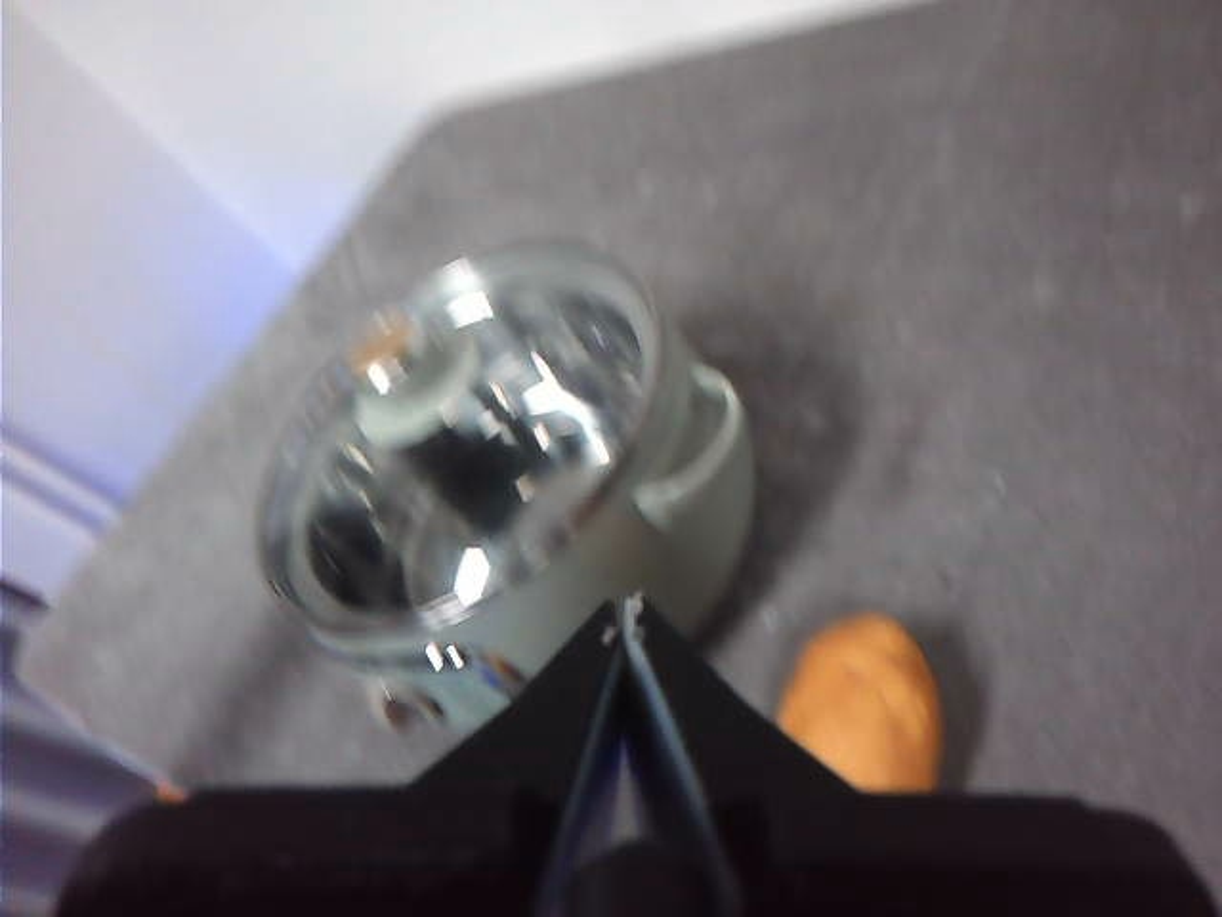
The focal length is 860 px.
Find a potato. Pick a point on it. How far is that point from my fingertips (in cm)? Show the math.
Where the fingertips would meet: at (625, 622), depth ≈ 13.4 cm
Potato: at (863, 705), depth ≈ 34.2 cm
Forward = object depth − fingertip depth = 34.2 − 13.4 = 20.8 cm
Right of the fingertips ≈ 9.4 cm
Down from the fingertips ≈ 7.3 cm
Total distance = √(forward² + right² + down²) = √(20.8² + 9.4² + 7.3²) = 24.0 cm
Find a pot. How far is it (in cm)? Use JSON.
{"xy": [697, 480], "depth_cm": 36.0}
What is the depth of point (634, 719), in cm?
11.7
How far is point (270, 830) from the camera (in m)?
0.055
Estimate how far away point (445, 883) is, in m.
0.054
